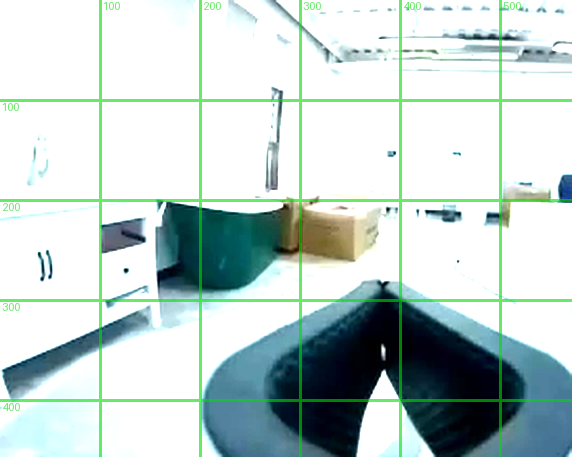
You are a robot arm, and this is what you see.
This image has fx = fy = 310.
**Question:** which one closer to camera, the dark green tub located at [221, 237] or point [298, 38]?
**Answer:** The dark green tub located at [221, 237]

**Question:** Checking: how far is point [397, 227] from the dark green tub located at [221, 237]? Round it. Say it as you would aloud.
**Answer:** Two hundred fifty-six centimetres

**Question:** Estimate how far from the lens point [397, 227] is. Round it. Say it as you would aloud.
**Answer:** Three hundred ninety-six centimetres

